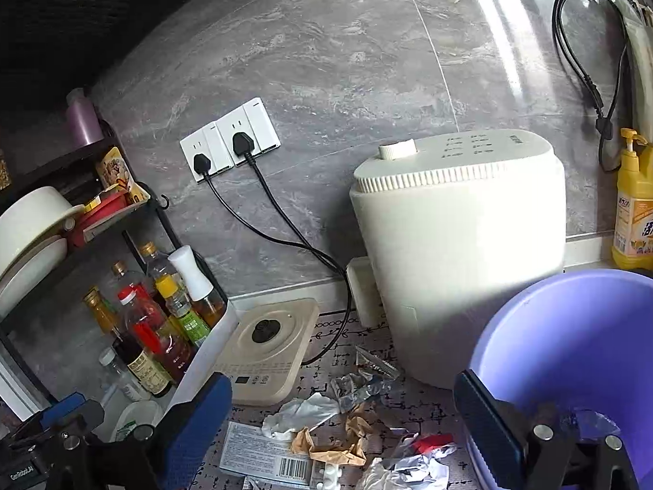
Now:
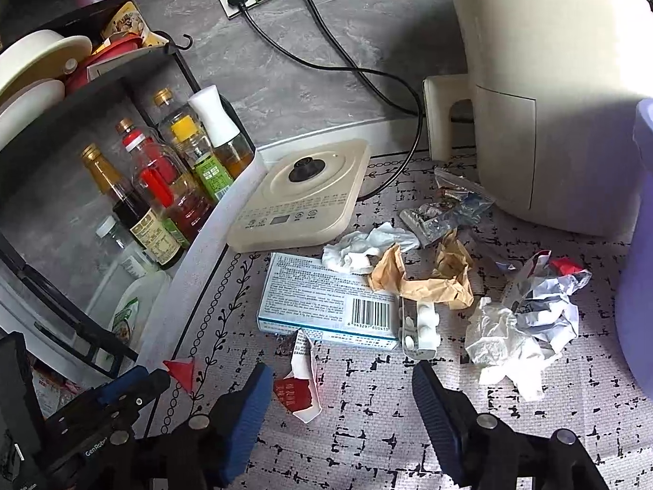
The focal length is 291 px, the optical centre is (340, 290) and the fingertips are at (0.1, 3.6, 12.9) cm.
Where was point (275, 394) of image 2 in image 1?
out of view
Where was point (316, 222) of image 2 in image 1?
[266, 387]
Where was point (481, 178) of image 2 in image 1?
[395, 348]
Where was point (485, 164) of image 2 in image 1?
[395, 339]
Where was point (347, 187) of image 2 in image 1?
[292, 356]
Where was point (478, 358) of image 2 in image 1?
out of view
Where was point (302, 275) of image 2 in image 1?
[248, 440]
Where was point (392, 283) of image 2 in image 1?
[306, 451]
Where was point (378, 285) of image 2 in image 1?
[299, 449]
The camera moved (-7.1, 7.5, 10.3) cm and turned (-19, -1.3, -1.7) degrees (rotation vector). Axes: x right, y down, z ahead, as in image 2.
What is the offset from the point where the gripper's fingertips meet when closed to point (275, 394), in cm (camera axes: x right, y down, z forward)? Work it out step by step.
Match in image 1: out of view, so can't triangulate
Depth ~ 22.9 cm
Right of the camera ~ -5.5 cm
Down from the camera ~ 8.7 cm
Offset = (right, down, depth) - fingertips = (-5.5, 8.7, 22.9) - (0.1, 3.6, 12.9) = (-5.6, 5.1, 10.0) cm
Between the fingers? no
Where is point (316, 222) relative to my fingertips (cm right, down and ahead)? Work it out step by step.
Match in image 1: (266, 387)
Lens distortion: too large to triangulate
Depth ~ 30.6 cm
Right of the camera ~ -2.6 cm
Down from the camera ~ -7.4 cm
Offset = (right, down, depth) - fingertips = (-2.6, -7.4, 30.6) - (0.1, 3.6, 12.9) = (-2.7, -11.0, 17.7) cm
Between the fingers? no
